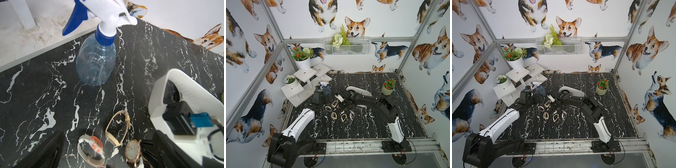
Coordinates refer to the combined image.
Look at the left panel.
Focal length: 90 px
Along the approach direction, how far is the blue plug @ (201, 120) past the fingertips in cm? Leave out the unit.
1.3
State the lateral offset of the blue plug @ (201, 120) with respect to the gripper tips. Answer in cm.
10.3 right
